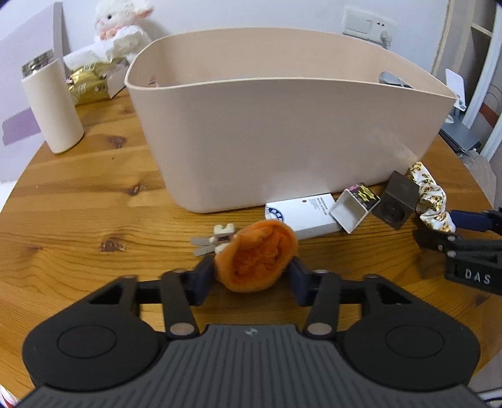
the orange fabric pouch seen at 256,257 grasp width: 5.2 cm
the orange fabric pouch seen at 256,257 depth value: 13.7 cm
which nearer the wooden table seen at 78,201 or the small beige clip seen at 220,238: the small beige clip
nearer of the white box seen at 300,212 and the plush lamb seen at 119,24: the white box
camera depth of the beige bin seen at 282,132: 13.1 cm
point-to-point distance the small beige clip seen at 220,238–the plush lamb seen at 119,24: 52.9 cm
